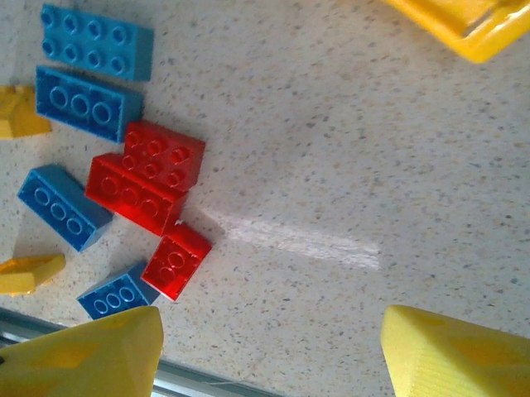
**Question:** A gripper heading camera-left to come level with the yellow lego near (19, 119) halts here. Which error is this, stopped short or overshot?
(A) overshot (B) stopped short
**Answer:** (B) stopped short

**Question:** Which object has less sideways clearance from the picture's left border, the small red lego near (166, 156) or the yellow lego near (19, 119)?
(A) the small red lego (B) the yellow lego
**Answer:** (B) the yellow lego

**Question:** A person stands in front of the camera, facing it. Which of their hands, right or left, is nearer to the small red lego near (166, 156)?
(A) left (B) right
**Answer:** (B) right

